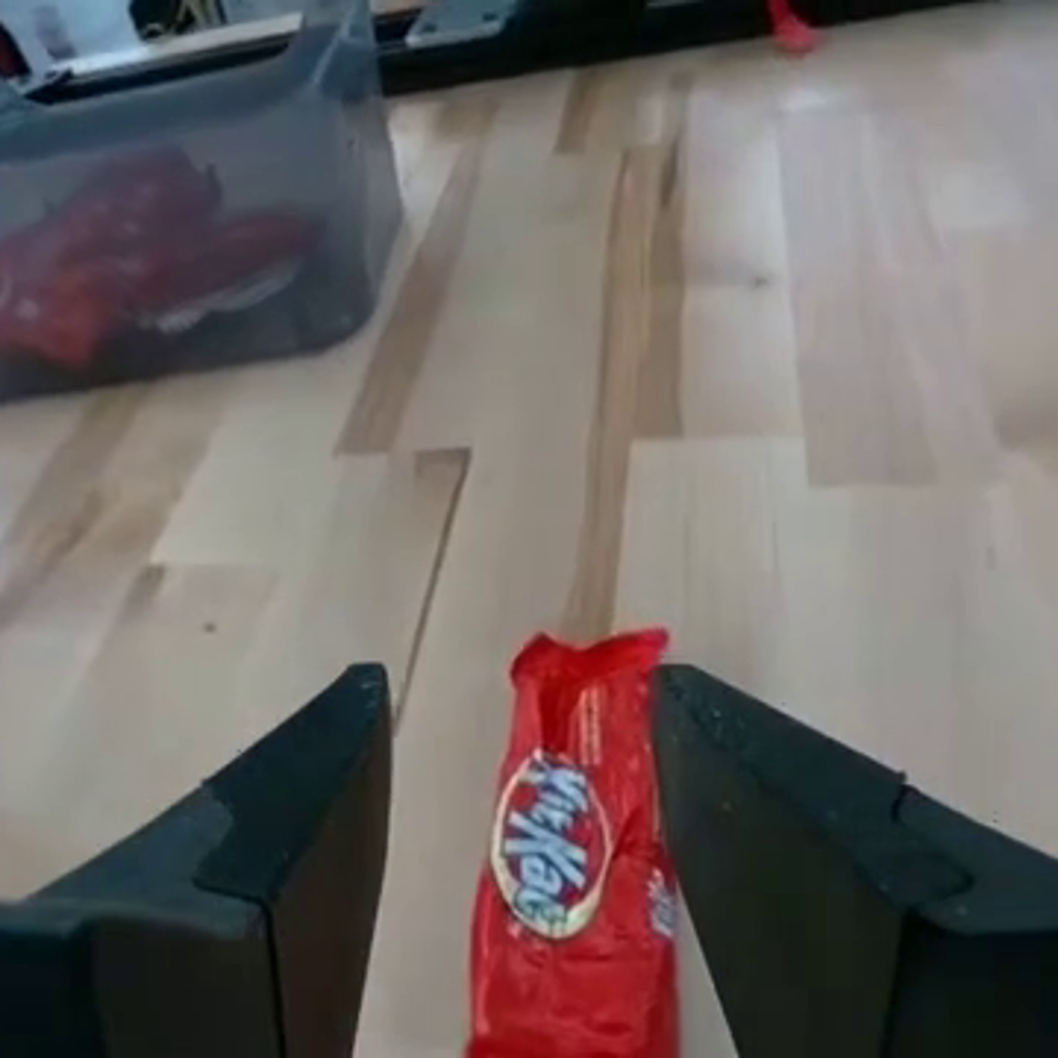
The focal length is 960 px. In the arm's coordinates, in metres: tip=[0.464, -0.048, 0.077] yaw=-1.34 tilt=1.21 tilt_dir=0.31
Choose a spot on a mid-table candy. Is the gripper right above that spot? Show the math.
Mid-table candy: pixel (568, 839)
Where the gripper would land: (580, 957)
Offset right in the picture ≈ 0.001 m
Offset up in the picture ≈ 0.020 m
Picture right, in the arm's axes = (cos(yaw), sin(yaw)) = (cos(-1.34), sin(-1.34)) = (0.229, -0.973)
Picture up, in the arm's axes = (-sin(yaw), cos(yaw)) = (0.973, 0.229)
Move = offset right · picture right + offset up · picture up = 0.001 · (0.229, -0.973) + 0.020 · (0.973, 0.229) = (0.020, 0.004) m
New position = tip + move = (0.464, -0.048) + (0.020, 0.004) = (0.484, -0.044) m
Distance to move = √(0.020² + 0.004²) = 0.02040 m
Lined up (within 0.02 m)? 0.02040 ≥ 0.02, so no
